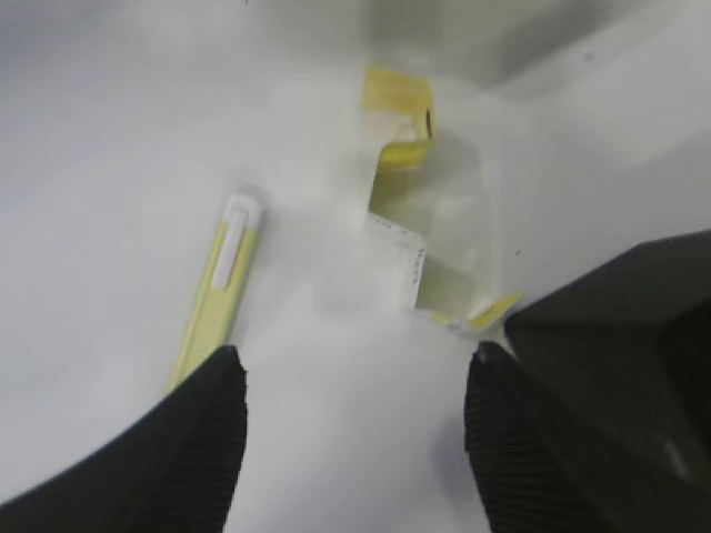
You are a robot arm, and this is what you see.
With respect to the fingers, the yellow pen is located on the left.
In the gripper's forward direction, the gap from the tips to the yellow pen measures nine centimetres.
